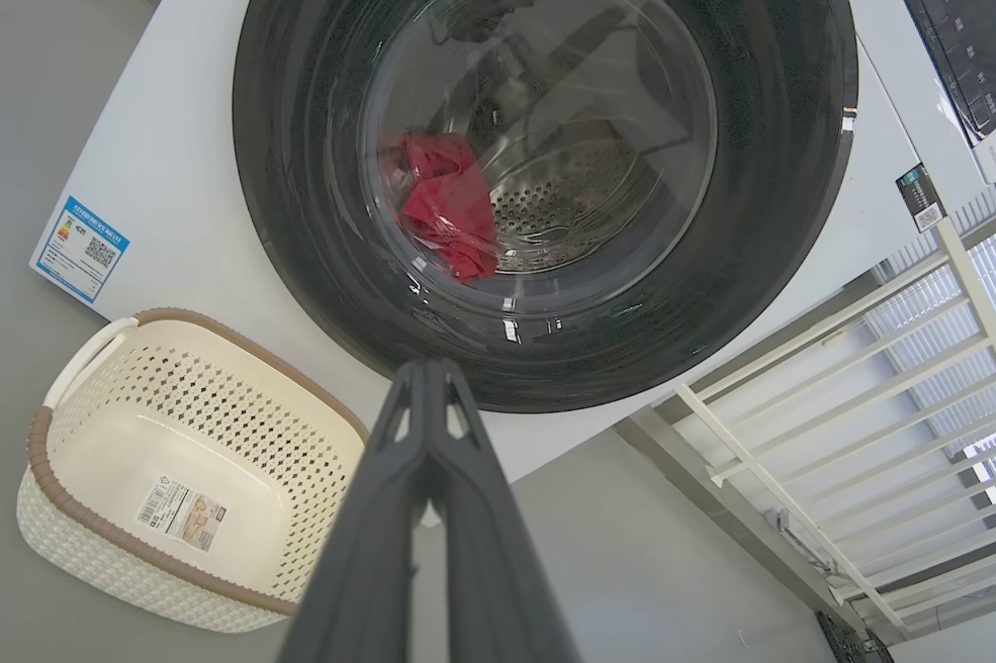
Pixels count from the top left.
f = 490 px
> Could you tell me the width of the blue sticker?
A. 4.2 inches
B. 0.8 inches
C. 1.4 inches
D. 2.4 inches
D.
> Quick one: depth of the blue sticker?
A. 9.4 inches
B. 17.5 inches
B.
